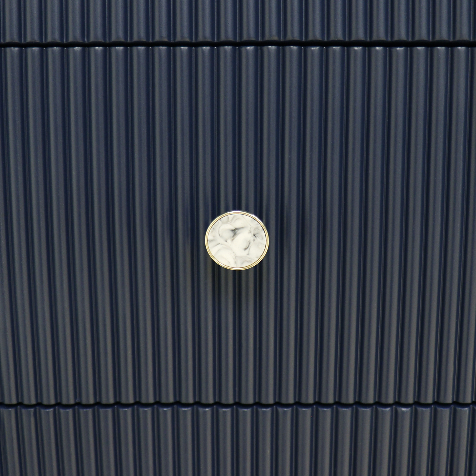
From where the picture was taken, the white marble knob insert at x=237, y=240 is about 27.4 cm away.
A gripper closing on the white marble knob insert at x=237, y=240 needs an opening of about 3.5 cm.
